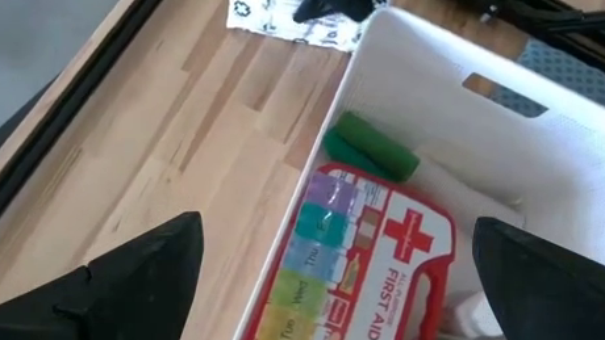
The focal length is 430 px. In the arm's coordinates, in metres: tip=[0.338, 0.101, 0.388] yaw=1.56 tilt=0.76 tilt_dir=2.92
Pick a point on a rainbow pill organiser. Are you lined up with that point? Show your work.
Rainbow pill organiser: at (297, 292)
Where the gripper would land if it went straight down: (258, 310)
Error right in the image ≈ 0.034 m
Error up in the image ≈ 0.015 m
Image right, in the arm's axes = (cos(yaw), sin(yaw)) = (cos(1.56), sin(1.56)) = (0.011, 1.000)
Image up, in the arm's axes = (-sin(yaw), cos(yaw)) = (-1.000, 0.011)
Move = error right × image right + error up × image up = 0.034 × (0.011, 1.000) + 0.015 × (-1.000, 0.011) = (-0.015, 0.034) m
Goal = tip + move = (0.338, 0.101) + (-0.015, 0.034) = (0.323, 0.135) m
Distance to move = √((-0.015)² + 0.034²) = 0.037 m
Lined up (within 0.02 m)? 0.037 ≥ 0.02, so no
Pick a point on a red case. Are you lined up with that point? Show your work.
Red case: at (389, 278)
Where the gripper would land if it went straight down: (258, 310)
Error right in the image ≈ 0.129 m
Error up in the image ≈ 0.031 m
Image right, in the arm's axes = (cos(yaw), sin(yaw)) = (cos(1.56), sin(1.56)) = (0.011, 1.000)
Image up, in the arm's axes = (-sin(yaw), cos(yaw)) = (-1.000, 0.011)
Move = error right × image right + error up × image up = 0.129 × (0.011, 1.000) + 0.031 × (-1.000, 0.011) = (-0.030, 0.129) m
Goal = tip + move = (0.338, 0.101) + (-0.030, 0.129) = (0.308, 0.230) m
Distance to move = √((-0.030)² + 0.129²) = 0.132 m
Lined up (within 0.02 m)? 0.132 ≥ 0.02, so no
